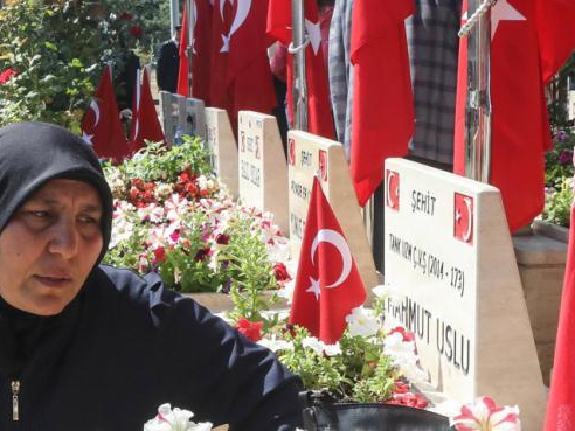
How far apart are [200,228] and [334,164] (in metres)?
0.86

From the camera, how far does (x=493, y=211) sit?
3.20 m

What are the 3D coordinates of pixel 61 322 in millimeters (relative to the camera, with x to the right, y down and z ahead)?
(-452, 215, 2405)

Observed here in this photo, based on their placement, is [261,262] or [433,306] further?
[261,262]

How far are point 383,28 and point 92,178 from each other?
2841mm

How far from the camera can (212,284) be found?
5.12m

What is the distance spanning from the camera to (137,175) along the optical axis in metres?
7.30

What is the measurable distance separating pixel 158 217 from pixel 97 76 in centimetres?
526

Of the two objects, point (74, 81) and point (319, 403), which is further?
point (74, 81)

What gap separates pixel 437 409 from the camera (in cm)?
334

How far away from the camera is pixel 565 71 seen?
34.1 ft

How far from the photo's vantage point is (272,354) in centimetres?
251

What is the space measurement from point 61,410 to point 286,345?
1.37 m

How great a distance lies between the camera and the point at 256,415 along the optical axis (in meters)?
2.44

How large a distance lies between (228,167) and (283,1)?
1.08 m

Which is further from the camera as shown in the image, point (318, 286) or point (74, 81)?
point (74, 81)

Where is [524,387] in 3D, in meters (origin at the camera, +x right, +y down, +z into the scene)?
(0.62, 0.45, 3.28)

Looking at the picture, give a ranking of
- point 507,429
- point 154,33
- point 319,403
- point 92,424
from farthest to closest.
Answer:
point 154,33 → point 319,403 → point 92,424 → point 507,429

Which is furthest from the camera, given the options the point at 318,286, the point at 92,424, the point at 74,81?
the point at 74,81

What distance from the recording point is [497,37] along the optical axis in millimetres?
4264

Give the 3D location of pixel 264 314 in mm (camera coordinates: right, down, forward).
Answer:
(-79, 337, 4144)

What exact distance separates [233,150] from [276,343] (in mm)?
4047

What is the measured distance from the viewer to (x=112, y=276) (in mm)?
2579
